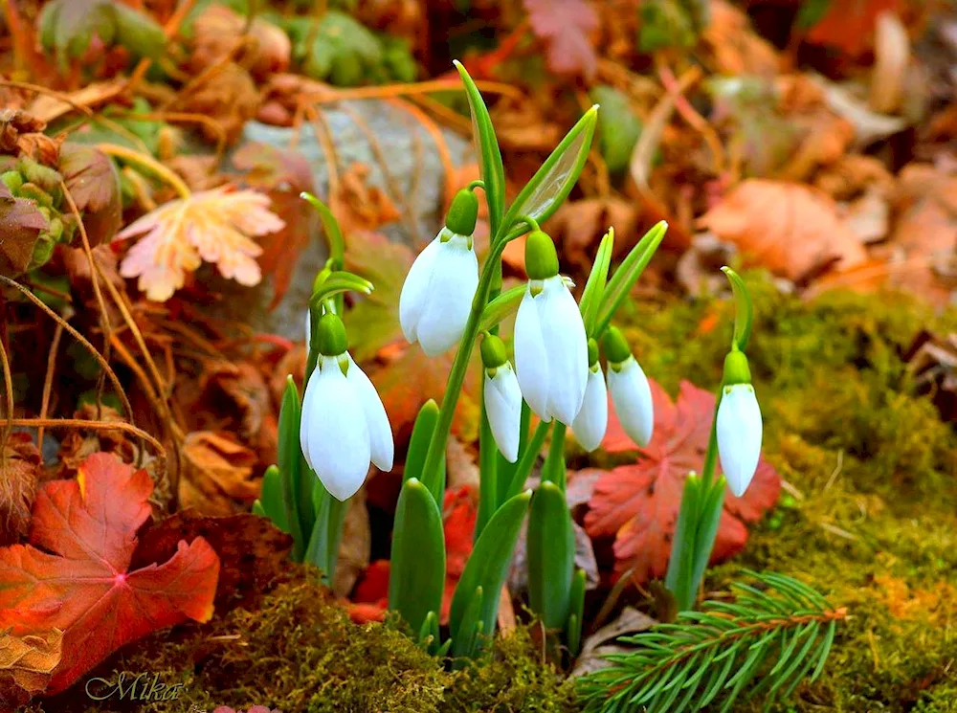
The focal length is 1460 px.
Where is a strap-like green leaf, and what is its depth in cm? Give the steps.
Pixel: (293, 472)
Edges: (287, 378), (300, 560)
Apparent size = √((300 - 287)² + (560 - 378)²) = 182 px
Real size ≈ 4.1 cm
Distance from the camera = focal length · real size / apparent size = 1460 · 4.1 / 182 = 32.9 cm
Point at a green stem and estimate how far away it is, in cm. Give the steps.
Pixel: (460, 368)
Edges: (426, 485), (499, 240)
Apparent size = √((499 - 426)² + (485 - 240)²) = 256 px
Real size ≈ 5.1 cm
Distance from the camera = focal length · real size / apparent size = 1460 · 5.1 / 256 = 29.1 cm
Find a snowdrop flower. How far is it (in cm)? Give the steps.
Pixel: (549, 338)
Edges: (538, 231), (559, 420)
Apparent size = √((559 - 538)² + (420 - 231)²) = 190 px
Real size ≈ 3.5 cm
Distance from the camera = focal length · real size / apparent size = 1460 · 3.5 / 190 = 26.9 cm
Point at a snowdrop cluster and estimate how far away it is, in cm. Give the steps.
Pixel: (534, 374)
Edges: (320, 355), (748, 382)
Apparent size = √((748 - 320)² + (382 - 355)²) = 429 px
Real size ≈ 8.2 cm
Distance from the camera = focal length · real size / apparent size = 1460 · 8.2 / 429 = 27.9 cm
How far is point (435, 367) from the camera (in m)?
0.40
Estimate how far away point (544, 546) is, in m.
0.33
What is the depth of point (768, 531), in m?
0.39
